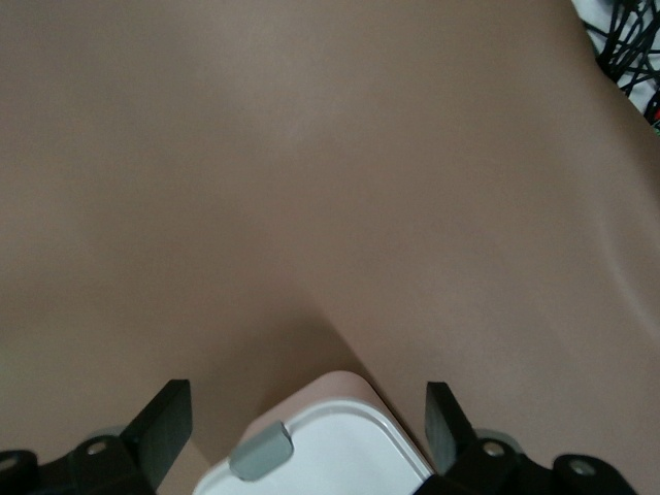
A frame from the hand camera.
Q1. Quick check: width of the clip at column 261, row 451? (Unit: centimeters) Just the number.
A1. 3.7

